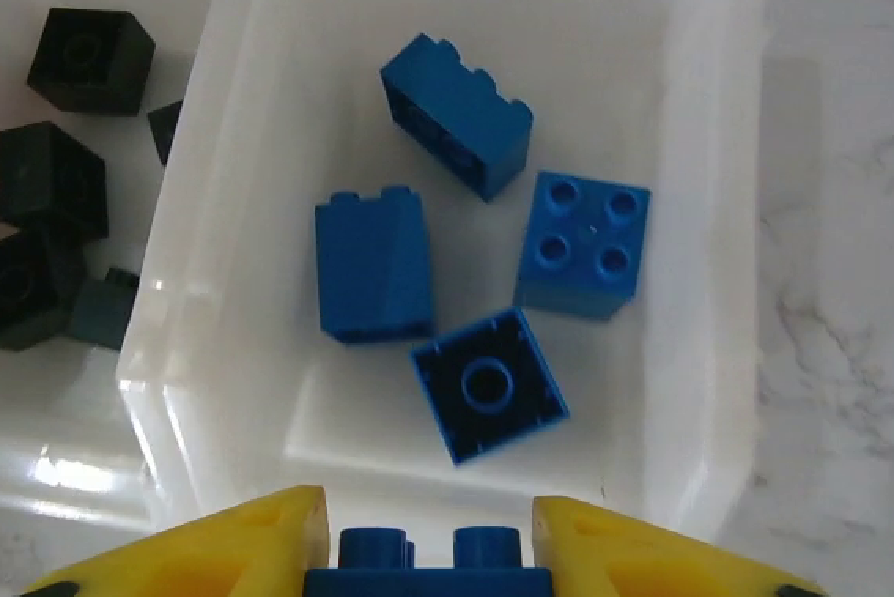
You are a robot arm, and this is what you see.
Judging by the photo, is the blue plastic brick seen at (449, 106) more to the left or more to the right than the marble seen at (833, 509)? left
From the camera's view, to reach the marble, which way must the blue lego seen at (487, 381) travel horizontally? right
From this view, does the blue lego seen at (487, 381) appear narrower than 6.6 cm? yes
